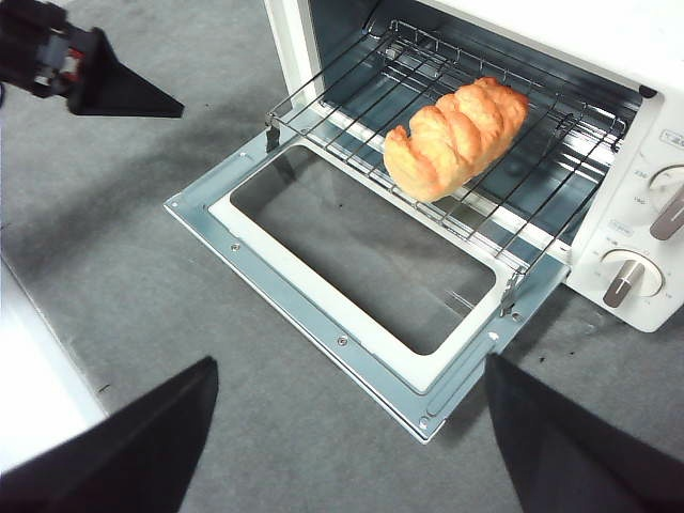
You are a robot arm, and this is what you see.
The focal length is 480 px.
If the golden-orange bread at (462, 133) swapped spots with whatever lies at the centre of the frame, would the centre item head left or right?
[a] right
[b] left
[a]
Which way should a virtual pan shift the view, left or right, so that the golden-orange bread at (462, 133) drifts toward the centre?
[a] left
[b] right
[b]
